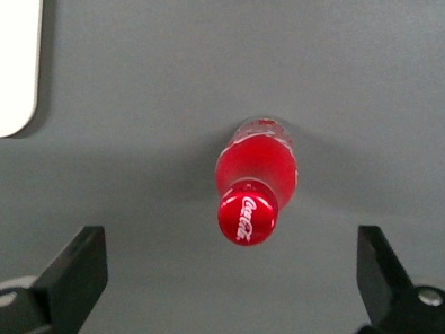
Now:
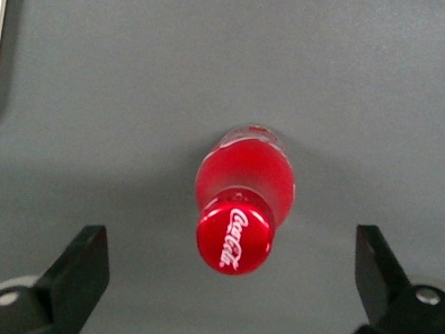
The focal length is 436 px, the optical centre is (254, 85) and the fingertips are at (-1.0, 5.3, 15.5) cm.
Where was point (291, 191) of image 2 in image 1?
[294, 177]
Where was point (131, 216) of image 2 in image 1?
[161, 199]
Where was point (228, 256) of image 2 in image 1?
[242, 232]
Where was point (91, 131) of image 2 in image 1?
[123, 128]
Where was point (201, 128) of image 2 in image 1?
[217, 121]
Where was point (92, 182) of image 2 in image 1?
[126, 172]
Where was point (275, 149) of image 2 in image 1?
[280, 143]
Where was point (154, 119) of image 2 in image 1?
[176, 115]
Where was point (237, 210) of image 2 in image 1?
[247, 197]
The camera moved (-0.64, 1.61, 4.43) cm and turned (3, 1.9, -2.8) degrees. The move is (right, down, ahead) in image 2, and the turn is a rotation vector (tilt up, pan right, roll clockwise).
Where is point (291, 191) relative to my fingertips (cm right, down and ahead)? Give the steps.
Same point in image 1: (294, 177)
Lens distortion: small
Corrected for the turn = (294, 177) rotated by (-3, -1.9, 2.8) degrees = (275, 202)
Parallax in x = 275 − 291 = -16 px
Pixels from centre = 275 − 254 = 21 px
Depth = (focal length × move right − pixels from centre × move ahead) ÷ parallax = (436 × (-0.64) − 21 × 4.43) ÷ (-16) = (-279.04 − 93.03) ÷ (-16) = -372.07 ÷ (-16) = 23.3 cm
Right of the camera = (x − centre x) × depth ÷ focal length = (291 − 254) × 23.3 ÷ 436 = 2.0 cm
Down from the camera = (y − centre y) × depth ÷ focal length = (191 − 85) × 23.3 ÷ 436 = 5.7 cm
Offset = (right, down, depth) − fingertips = (2.0, 5.7, 23.3) − (-1.0, 5.3, 15.5) = (3.0, 0.4, 7.8) cm
Between the fingers? no
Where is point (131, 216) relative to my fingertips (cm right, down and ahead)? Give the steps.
Same point in image 1: (161, 199)
Lens distortion: small
Corrected for the turn = (161, 199) rotated by (-3, -1.9, 2.8) degrees = (138, 220)
Parallax in x = 138 − 131 = 7 px, too small to triangulate
Depth ≈ 33.1 cm
Right of the camera = (x − centre x) × depth ÷ focal length = (131 − 254) × 33.1 ÷ 436 = -9.3 cm
Down from the camera = (y − centre y) × depth ÷ focal length = (216 − 85) × 33.1 ÷ 436 = 9.9 cm
Offset = (right, down, depth) − fingertips = (-9.3, 9.9, 33.1) − (-1.0, 5.3, 15.5) = (-8.3, 4.6, 17.6) cm
Between the fingers? no
